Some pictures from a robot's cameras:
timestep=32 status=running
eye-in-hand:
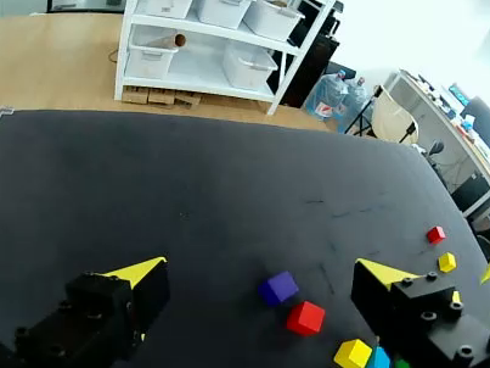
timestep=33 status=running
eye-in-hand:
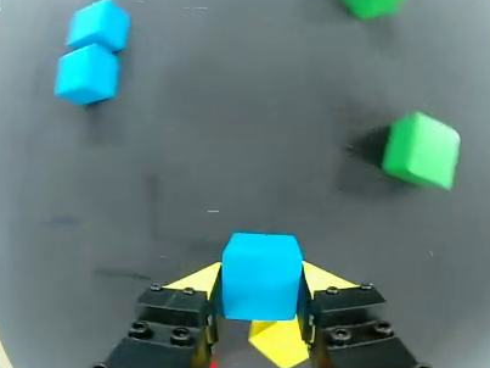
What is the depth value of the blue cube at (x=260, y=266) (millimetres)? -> Approximately 92 mm
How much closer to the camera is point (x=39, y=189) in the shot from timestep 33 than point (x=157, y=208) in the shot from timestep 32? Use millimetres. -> 139 mm
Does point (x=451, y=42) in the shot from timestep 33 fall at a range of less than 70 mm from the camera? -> Nope
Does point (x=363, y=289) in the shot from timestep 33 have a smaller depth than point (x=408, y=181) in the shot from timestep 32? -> Yep
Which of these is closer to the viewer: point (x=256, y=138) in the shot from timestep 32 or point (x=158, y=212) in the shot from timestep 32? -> Point (x=158, y=212) in the shot from timestep 32
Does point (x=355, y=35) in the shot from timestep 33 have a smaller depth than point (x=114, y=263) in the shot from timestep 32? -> Yep
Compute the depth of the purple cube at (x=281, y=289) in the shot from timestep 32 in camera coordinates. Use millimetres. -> Approximately 264 mm
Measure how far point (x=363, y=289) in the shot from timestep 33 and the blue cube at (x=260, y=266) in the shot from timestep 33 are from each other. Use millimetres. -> Approximately 38 mm
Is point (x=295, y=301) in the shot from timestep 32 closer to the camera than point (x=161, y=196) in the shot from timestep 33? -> Nope
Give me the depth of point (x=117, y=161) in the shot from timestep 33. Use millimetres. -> Approximately 153 mm
